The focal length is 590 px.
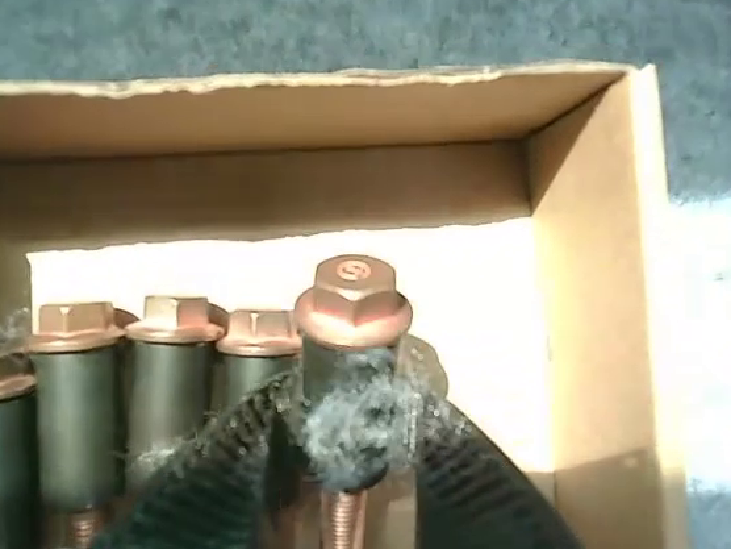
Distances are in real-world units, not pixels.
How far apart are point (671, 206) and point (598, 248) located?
0.165ft

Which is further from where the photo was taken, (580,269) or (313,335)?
(580,269)

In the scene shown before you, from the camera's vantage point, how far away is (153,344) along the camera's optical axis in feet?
0.416

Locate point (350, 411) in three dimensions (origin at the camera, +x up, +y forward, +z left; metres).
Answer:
(-0.024, 0.106, 0.003)

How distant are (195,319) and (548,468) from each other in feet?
0.310

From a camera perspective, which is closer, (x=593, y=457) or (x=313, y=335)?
(x=313, y=335)

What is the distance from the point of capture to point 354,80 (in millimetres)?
101

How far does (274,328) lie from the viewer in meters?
0.128

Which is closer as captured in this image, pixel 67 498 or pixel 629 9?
pixel 67 498

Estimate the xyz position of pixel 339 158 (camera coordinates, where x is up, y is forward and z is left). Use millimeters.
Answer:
(29, 147, 6)

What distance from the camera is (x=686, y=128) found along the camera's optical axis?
0.507 feet

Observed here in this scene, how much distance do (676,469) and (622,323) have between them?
2.7 centimetres

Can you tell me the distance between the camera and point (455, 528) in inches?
3.30

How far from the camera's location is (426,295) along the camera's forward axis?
0.148 m

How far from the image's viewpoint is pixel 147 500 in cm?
8.8

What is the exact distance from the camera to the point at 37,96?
98 millimetres

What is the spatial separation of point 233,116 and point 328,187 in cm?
3.6

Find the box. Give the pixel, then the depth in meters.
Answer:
(275, 112), 0.115 meters
